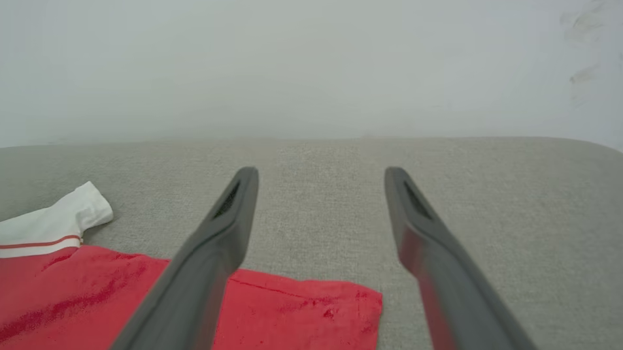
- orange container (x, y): not in the image
